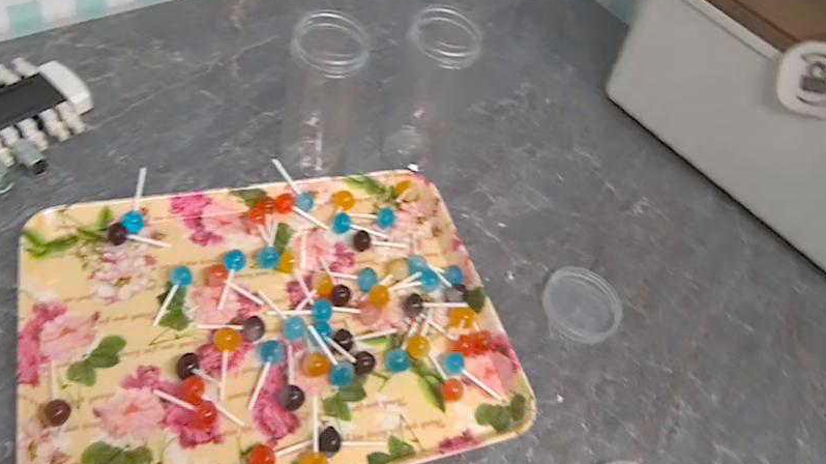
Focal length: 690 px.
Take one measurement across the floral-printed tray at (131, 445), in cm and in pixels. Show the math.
Real span ≈ 29.9 cm
Edge pixels: (19, 386), (485, 297)
Span in the image = √((485 - 19)² + (386 - 297)²) = 474 px
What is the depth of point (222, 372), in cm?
42.1
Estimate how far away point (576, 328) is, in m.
0.492
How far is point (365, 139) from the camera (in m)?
0.591
